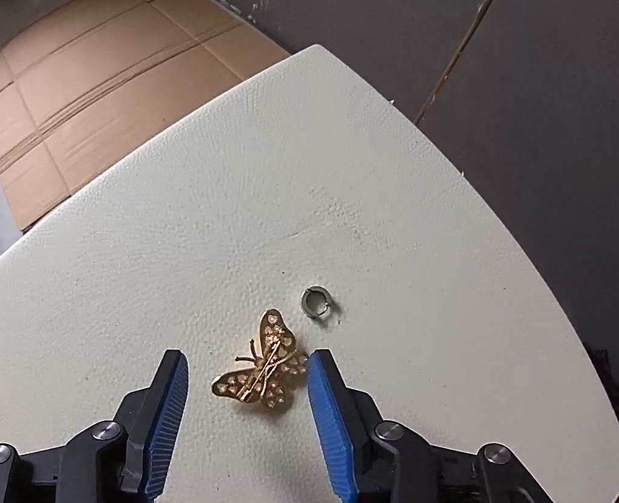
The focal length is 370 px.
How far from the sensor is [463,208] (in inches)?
7.16

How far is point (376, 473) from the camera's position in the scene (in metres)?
0.072

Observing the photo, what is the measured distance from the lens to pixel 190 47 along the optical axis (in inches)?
29.03

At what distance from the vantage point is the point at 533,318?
0.559 feet

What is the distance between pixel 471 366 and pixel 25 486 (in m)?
0.175

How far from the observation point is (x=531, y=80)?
15.86 inches

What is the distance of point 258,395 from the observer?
139mm

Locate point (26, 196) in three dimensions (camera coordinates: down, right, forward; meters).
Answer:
(-0.115, -0.547, 0.573)

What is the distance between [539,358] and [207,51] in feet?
2.755

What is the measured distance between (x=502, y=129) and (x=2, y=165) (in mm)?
949

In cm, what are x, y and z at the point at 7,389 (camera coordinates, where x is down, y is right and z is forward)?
(6.4, -13.5, 12.0)

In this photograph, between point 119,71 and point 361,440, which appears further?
point 119,71

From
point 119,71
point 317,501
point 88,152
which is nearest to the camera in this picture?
point 317,501

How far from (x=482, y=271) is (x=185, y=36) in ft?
2.824

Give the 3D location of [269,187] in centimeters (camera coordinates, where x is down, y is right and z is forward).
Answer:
(-3.0, -1.8, 16.9)

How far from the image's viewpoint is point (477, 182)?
1.988 feet

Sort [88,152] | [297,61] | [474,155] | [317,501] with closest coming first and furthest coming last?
[317,501] → [297,61] → [474,155] → [88,152]

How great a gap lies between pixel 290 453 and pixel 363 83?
0.191 m

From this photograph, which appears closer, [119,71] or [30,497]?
[30,497]

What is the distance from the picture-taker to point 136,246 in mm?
152

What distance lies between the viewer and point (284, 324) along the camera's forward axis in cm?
14.7

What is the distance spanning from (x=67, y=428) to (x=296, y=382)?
0.336ft

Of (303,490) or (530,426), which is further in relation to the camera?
(530,426)
